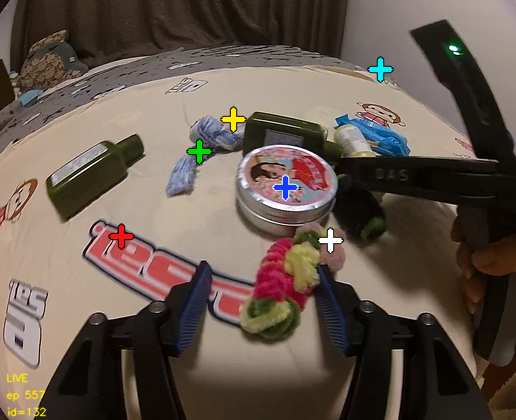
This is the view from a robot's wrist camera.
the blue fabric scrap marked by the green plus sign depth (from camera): 0.181 m.
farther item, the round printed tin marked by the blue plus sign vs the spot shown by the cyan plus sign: The spot shown by the cyan plus sign.
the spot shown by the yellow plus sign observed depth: 0.245 m.
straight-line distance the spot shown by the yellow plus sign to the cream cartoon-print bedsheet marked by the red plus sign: 0.183 m.
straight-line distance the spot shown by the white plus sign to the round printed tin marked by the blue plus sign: 0.041 m.
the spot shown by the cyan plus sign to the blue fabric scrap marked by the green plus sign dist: 1.698 m.
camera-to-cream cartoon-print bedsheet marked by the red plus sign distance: 0.128 m.
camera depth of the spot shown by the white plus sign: 0.116 m.
